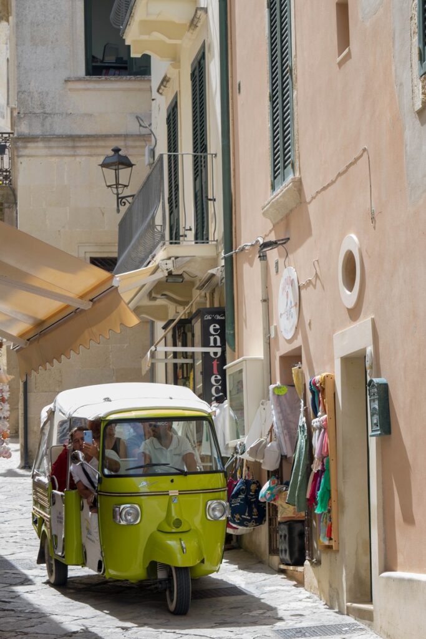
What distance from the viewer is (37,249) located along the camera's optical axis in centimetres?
957

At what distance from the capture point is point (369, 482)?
9.58 meters

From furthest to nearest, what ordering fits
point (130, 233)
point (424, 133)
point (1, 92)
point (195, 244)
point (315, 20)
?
point (1, 92) → point (130, 233) → point (195, 244) → point (315, 20) → point (424, 133)

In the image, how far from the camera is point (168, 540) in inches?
394

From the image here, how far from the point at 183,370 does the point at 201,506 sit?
8.19m

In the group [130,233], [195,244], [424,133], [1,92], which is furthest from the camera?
[1,92]

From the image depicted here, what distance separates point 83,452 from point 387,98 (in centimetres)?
476

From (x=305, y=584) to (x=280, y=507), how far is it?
829 millimetres

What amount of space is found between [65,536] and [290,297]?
11.2 feet

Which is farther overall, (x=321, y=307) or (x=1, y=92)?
(x=1, y=92)

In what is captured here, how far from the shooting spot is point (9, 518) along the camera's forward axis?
17219 millimetres

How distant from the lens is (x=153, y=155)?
22047 mm

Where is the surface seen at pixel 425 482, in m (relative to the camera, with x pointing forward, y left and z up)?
(7.89, -1.53, -1.17)

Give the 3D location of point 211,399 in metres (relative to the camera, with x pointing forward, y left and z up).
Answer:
(14.53, 0.02, -1.06)

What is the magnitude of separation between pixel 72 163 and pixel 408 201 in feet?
58.6

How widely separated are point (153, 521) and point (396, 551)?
2571 millimetres

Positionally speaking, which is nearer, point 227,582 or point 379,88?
point 379,88

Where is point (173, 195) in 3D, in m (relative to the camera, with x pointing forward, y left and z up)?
(17.97, 0.64, 2.04)

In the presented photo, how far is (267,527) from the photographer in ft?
41.1

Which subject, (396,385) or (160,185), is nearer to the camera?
(396,385)

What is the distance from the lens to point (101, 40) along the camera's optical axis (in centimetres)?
2662

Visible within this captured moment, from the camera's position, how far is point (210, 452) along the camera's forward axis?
35.4 feet

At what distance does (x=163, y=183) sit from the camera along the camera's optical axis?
1552 cm
